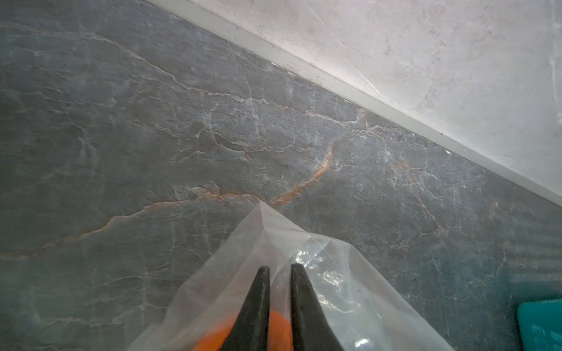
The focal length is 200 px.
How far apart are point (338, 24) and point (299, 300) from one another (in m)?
0.197

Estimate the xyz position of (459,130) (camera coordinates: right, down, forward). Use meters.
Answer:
(0.252, -0.048, 0.277)

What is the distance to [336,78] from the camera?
206mm

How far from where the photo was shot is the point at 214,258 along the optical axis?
0.123m

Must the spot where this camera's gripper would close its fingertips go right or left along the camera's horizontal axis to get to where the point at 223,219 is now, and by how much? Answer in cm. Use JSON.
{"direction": "left", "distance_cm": 3.8}

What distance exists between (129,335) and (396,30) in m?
0.271

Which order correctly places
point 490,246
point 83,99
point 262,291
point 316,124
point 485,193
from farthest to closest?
point 485,193, point 490,246, point 316,124, point 83,99, point 262,291

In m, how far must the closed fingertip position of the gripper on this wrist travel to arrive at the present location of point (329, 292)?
0.072

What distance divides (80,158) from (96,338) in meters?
0.087

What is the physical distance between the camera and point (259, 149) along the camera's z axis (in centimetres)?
15.1

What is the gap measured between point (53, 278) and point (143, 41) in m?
0.138

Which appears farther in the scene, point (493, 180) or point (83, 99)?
point (493, 180)

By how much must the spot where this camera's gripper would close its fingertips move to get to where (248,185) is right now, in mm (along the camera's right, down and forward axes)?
(-23, -38, 47)

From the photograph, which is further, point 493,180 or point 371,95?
point 493,180

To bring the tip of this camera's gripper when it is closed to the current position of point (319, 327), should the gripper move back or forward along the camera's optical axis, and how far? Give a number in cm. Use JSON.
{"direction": "back", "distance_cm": 3.5}

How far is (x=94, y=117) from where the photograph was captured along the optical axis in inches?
4.54

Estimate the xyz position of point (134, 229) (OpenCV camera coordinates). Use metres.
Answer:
(-0.083, 0.033, 0.112)

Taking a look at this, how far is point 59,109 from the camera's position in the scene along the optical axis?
0.361 ft

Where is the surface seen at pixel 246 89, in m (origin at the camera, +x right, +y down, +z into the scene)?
(-0.027, -0.059, 0.158)

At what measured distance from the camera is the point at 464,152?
0.901 ft

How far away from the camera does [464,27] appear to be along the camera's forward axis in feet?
0.525

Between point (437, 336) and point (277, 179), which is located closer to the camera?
point (277, 179)

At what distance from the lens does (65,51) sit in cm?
11.7

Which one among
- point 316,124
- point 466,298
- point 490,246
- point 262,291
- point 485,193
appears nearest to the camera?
point 262,291

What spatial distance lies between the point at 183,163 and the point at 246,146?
0.044 meters

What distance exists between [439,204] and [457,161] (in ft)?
0.245

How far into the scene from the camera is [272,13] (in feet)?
0.564
